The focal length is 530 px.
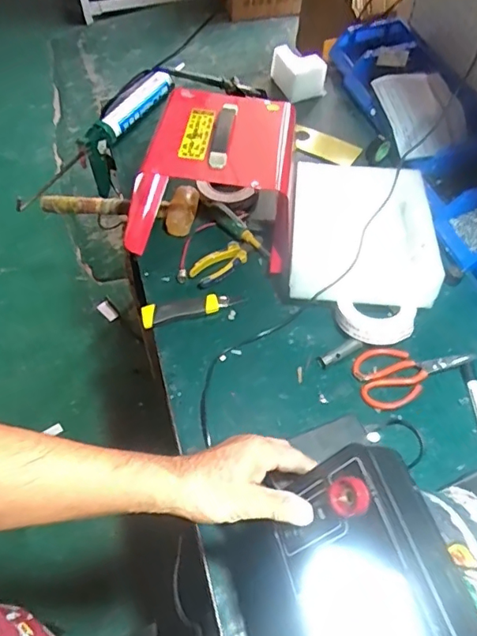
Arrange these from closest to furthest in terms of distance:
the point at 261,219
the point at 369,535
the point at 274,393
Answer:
the point at 369,535, the point at 274,393, the point at 261,219

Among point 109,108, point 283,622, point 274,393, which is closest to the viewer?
point 283,622

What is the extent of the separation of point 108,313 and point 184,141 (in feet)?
3.215

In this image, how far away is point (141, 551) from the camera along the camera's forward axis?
134.3 cm

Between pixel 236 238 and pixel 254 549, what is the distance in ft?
1.691

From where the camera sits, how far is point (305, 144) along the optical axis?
1166mm

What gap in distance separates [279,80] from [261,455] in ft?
3.565

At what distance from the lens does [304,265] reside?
879mm

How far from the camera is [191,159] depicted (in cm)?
83.4

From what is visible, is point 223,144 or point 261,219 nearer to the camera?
point 223,144

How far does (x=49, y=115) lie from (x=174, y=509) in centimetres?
216.3

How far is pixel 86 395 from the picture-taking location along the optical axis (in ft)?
5.207

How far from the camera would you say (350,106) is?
3.938 ft

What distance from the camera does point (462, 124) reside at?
1070mm

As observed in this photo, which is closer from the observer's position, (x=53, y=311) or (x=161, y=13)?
(x=53, y=311)

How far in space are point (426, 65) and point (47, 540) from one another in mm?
1415

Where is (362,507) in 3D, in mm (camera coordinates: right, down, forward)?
(101, 154, 433)

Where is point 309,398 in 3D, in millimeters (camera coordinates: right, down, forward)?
(107, 121, 797)

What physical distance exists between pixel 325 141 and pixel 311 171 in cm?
23.5

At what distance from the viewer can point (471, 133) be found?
1059 mm

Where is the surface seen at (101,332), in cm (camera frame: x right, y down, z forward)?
(-43.7, 4.5, 169.3)

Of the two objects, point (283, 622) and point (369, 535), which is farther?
point (283, 622)

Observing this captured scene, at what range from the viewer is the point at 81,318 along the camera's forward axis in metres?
1.725
